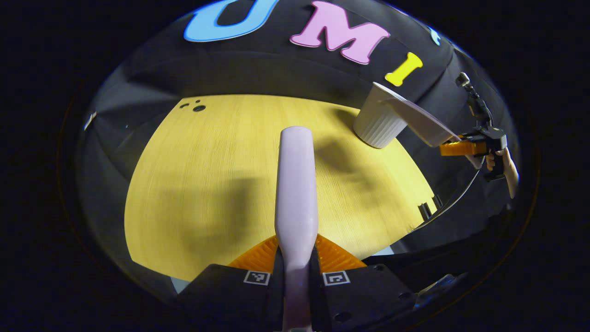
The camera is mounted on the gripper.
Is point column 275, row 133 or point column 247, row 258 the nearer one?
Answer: point column 247, row 258
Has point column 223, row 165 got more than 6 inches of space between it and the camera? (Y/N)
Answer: Y
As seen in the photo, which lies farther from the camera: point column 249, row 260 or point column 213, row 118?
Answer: point column 213, row 118
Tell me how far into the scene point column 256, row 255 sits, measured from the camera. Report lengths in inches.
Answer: around 4 inches
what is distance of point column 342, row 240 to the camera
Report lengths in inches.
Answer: around 10 inches
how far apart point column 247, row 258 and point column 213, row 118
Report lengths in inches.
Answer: around 19 inches
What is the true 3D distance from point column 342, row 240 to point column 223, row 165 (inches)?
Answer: around 13 inches
